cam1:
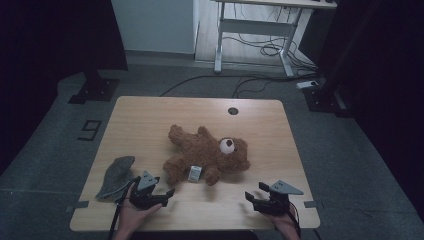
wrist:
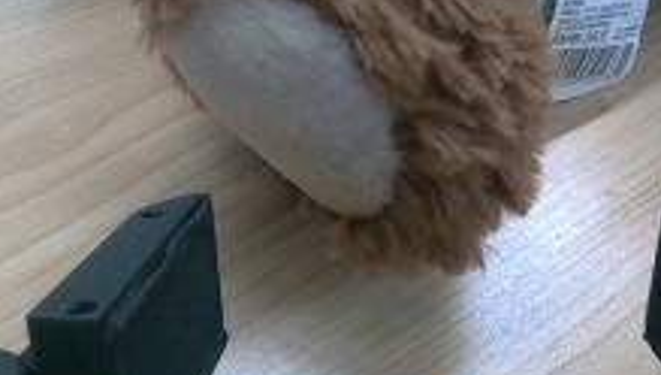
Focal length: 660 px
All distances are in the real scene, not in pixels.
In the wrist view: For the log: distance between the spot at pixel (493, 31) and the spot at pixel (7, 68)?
About 14.3 cm.
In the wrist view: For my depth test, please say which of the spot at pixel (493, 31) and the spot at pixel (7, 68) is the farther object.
Probably the spot at pixel (7, 68).
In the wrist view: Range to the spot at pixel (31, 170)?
It's roughly 16.7 cm from the lens.
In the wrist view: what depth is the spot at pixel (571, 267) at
Roughly 15.1 cm from the viewpoint.
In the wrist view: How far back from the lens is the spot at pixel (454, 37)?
Roughly 10.0 cm from the viewpoint.
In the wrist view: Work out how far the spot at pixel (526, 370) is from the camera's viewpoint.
Somewhere near 13.6 cm.
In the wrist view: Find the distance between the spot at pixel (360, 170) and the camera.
About 10.9 cm from the camera.
